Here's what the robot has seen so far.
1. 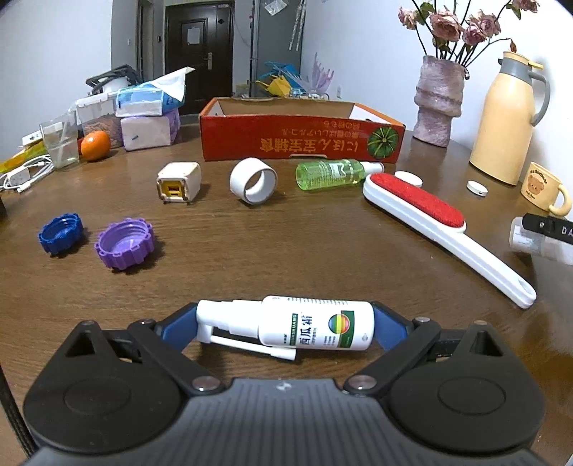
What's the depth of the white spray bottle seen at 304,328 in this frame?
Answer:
around 12.7 cm
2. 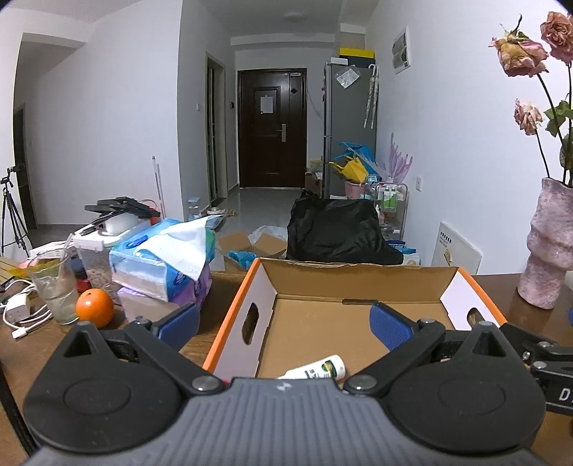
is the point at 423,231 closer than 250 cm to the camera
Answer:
yes
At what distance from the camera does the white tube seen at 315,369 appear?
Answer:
around 26.2 cm
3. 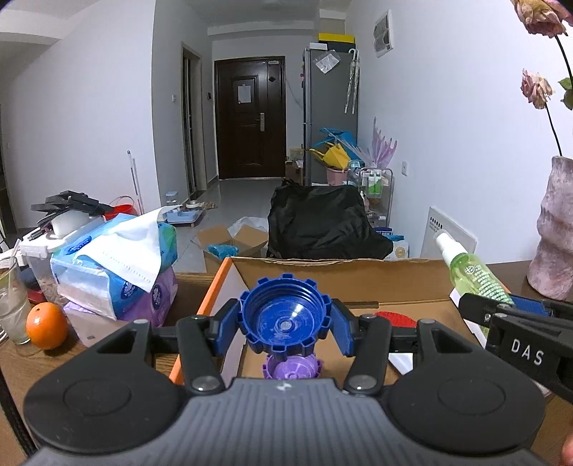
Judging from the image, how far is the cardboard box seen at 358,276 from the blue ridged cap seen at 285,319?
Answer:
around 19.4 cm
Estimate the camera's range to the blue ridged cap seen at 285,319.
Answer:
around 15.0 cm
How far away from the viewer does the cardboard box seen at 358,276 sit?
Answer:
around 32.1 cm
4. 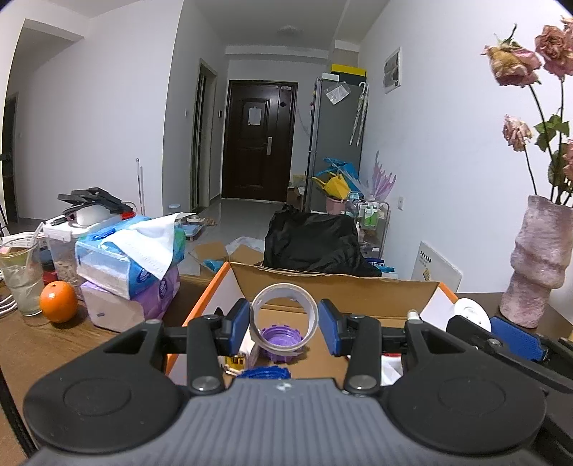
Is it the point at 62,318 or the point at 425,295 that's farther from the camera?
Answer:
the point at 425,295
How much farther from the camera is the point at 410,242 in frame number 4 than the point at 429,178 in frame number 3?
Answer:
22.7 cm
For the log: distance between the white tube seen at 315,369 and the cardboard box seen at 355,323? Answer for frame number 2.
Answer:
around 12.6 cm
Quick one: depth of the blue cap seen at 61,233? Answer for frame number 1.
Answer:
around 19.5 cm
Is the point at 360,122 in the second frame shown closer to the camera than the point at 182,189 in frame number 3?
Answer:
yes
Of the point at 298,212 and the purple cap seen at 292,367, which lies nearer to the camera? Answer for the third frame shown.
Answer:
the purple cap seen at 292,367
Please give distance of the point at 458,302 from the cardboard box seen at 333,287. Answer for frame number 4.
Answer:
around 22.4 cm
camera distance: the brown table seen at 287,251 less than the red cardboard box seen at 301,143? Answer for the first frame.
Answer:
yes
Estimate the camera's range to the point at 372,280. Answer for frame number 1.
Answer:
around 20.4 cm
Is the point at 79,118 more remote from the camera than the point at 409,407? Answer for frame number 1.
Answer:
yes
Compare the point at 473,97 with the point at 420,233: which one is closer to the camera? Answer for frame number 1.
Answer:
the point at 420,233
